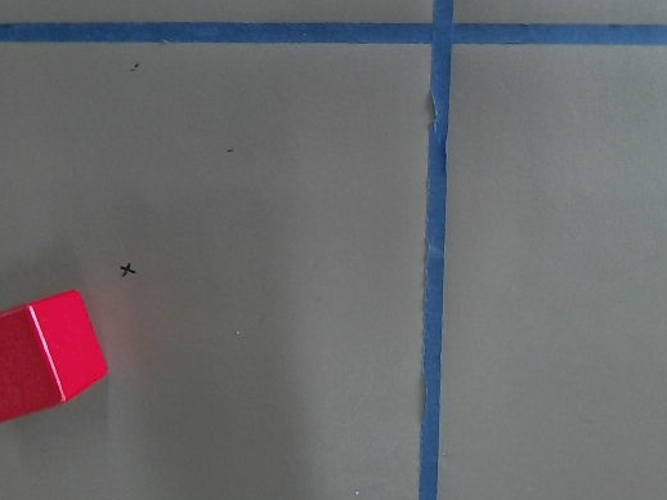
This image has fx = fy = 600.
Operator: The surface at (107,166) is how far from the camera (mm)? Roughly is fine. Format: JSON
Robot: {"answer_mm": 321}
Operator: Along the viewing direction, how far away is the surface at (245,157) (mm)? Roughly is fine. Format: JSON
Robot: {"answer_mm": 316}
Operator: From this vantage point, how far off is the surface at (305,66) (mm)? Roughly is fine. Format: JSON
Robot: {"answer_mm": 311}
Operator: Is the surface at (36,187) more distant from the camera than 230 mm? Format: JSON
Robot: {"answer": true}
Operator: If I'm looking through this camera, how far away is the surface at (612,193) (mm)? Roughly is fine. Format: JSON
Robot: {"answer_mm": 309}
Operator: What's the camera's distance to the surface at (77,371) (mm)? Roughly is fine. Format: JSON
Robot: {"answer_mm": 296}
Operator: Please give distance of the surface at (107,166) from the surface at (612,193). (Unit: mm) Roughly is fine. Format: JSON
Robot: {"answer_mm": 266}
